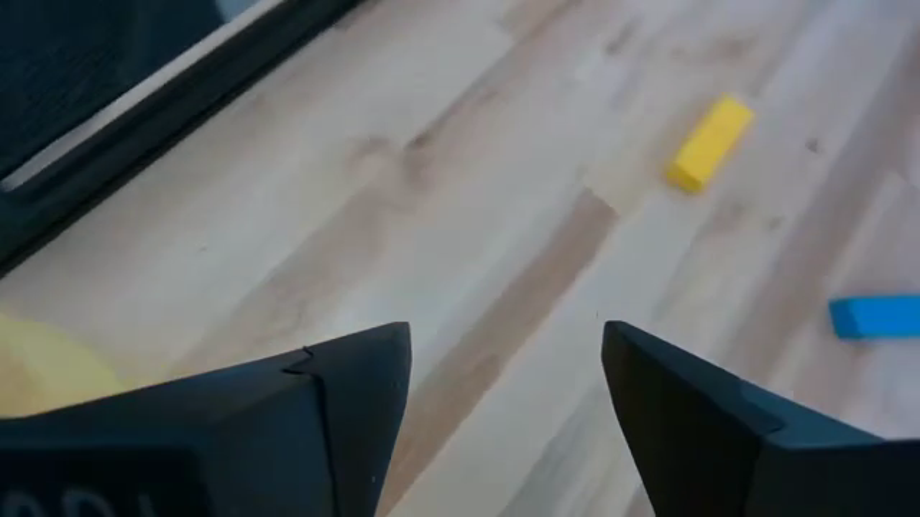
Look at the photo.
For someone standing behind the camera and facing the same way, is the yellow bar at column 709, row 142 to their left or right of the blue bar at column 873, row 315?
(A) left
(B) right
(A)
Putting the yellow bar at column 709, row 142 and the blue bar at column 873, row 315 in a lunchbox without changing their sideways order in the image, on which side does the yellow bar at column 709, row 142 end up: right or left?
(A) left
(B) right
(A)
Which of the blue bar at column 873, row 315 or the yellow bar at column 709, row 142 would a wiper moving downward from the image's top border reach sooner?
(A) the blue bar
(B) the yellow bar
(B)
If the gripper ignored the item closer to the image's top edge, which of the yellow bar at column 709, row 142 or the blue bar at column 873, row 315 would it pick?
(A) the blue bar
(B) the yellow bar
(A)
